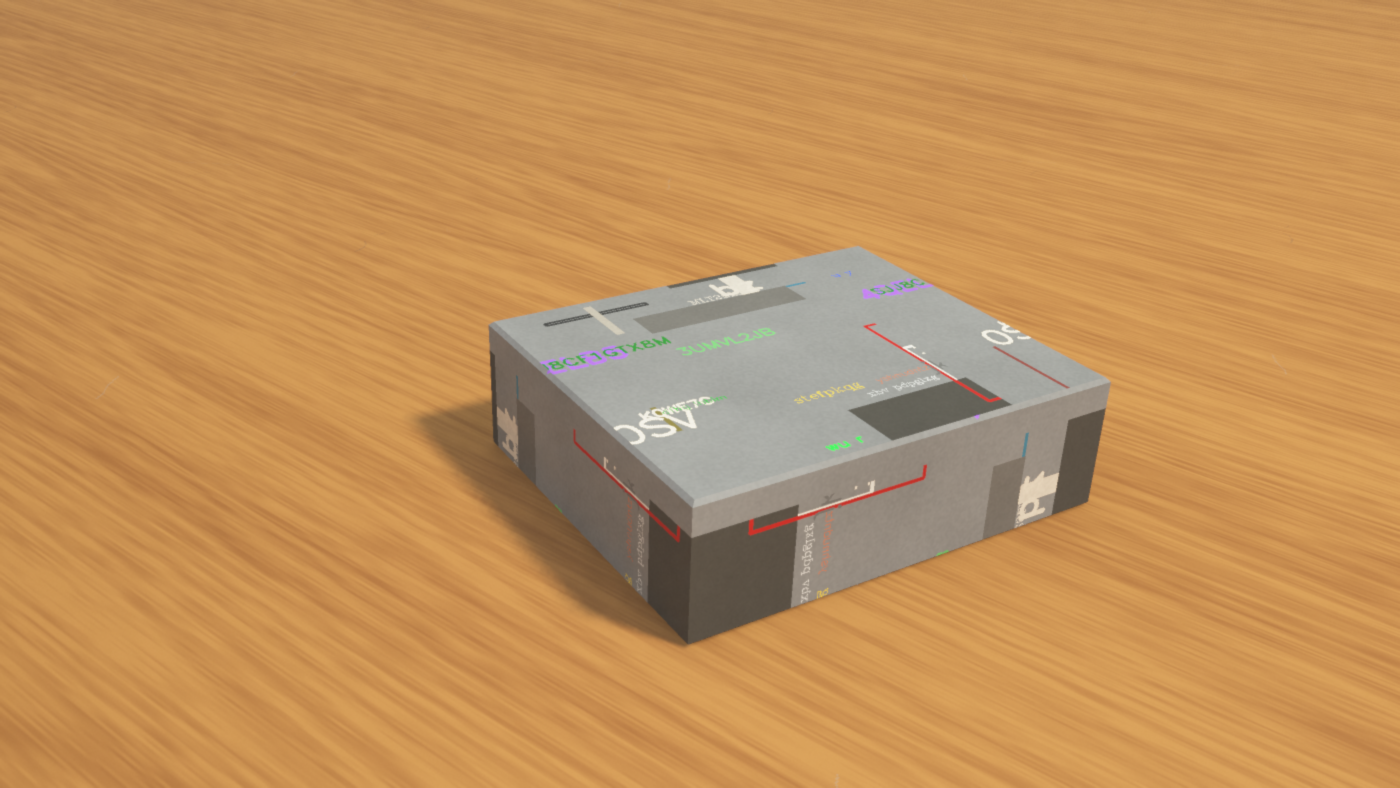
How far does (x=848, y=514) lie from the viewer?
22.4 centimetres

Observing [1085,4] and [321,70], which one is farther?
[1085,4]

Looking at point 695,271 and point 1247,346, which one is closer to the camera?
point 1247,346

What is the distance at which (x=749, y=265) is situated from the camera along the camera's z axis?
36.1cm

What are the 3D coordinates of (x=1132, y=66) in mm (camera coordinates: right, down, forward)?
(181, -137, 572)

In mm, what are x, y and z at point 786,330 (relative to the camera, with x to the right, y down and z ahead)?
(16, -12, 260)

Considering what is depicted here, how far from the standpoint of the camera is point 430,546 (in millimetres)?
240

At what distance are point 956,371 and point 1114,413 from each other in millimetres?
63

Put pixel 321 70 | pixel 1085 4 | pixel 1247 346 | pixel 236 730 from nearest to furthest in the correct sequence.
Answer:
pixel 236 730, pixel 1247 346, pixel 321 70, pixel 1085 4

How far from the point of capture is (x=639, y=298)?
0.27m

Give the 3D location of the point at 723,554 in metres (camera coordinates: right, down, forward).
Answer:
(0.004, 0.025, 0.212)

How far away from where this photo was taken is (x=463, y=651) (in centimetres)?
21.4

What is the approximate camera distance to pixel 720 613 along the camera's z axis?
0.22 metres

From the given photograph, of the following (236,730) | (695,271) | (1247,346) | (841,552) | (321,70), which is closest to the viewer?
(236,730)

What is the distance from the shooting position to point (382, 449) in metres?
0.27

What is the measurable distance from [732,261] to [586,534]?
0.455 ft

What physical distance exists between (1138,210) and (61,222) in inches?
12.11

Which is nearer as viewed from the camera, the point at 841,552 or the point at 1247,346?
the point at 841,552

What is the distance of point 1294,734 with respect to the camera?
0.20m

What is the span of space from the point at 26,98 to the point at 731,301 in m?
0.33

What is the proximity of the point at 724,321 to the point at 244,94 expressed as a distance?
297 mm

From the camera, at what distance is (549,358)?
246mm

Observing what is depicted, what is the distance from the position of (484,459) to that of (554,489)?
0.02 m
